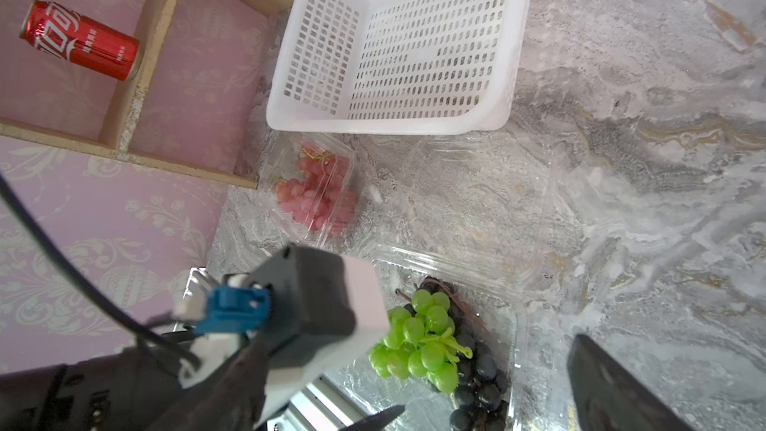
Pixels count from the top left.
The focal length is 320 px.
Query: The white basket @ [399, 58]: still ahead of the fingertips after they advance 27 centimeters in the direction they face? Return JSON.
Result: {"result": true}
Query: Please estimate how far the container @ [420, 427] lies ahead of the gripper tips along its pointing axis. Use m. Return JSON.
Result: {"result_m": 0.117}
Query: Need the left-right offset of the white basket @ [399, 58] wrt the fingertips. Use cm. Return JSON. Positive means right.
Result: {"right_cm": -2.4}
